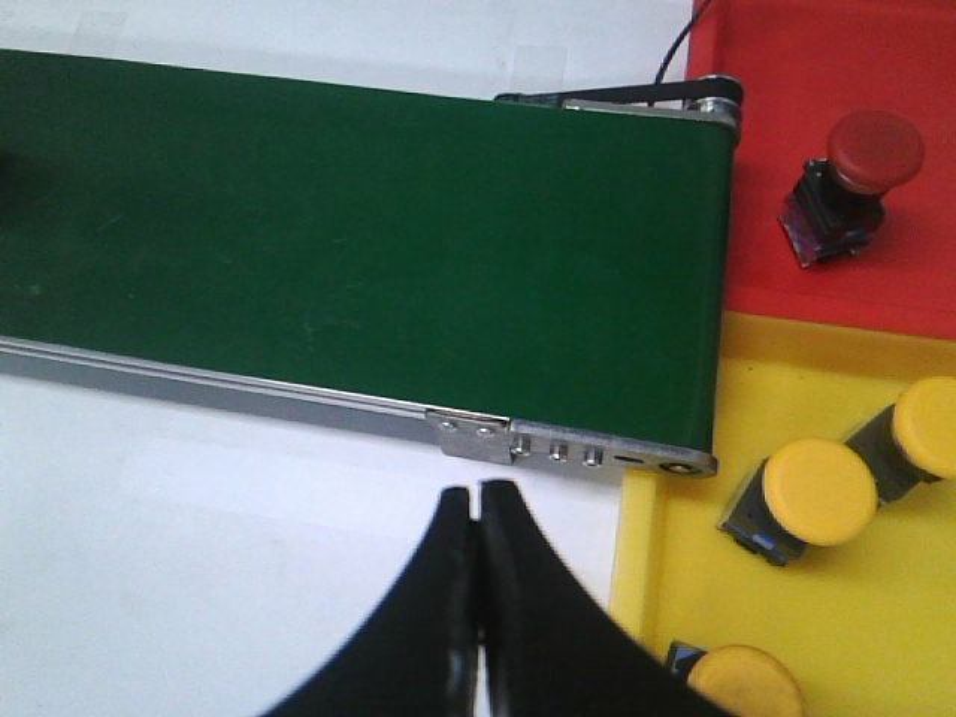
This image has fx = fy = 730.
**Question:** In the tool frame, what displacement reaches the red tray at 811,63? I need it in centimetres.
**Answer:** Right: 18.5 cm, up: 7.1 cm, forward: 34.9 cm

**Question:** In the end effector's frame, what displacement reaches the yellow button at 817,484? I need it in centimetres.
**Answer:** Right: 11.8 cm, down: 6.9 cm, forward: 13.1 cm

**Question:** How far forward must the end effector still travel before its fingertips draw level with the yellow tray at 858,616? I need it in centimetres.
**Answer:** 15.6 cm

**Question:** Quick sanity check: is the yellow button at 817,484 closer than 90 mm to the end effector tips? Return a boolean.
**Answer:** False

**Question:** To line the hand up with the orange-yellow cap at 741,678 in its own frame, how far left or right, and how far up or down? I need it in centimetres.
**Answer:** Right: 8.4 cm, down: 11.7 cm

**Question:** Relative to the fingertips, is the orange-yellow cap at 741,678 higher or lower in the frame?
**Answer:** Lower

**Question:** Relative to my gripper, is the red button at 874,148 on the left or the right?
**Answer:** Right

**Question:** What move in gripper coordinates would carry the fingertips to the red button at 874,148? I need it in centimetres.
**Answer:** Right: 16.3 cm, up: 3.8 cm, forward: 22.1 cm

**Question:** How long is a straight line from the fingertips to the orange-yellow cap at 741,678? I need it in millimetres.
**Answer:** 170 mm

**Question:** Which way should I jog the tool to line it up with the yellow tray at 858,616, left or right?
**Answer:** Right

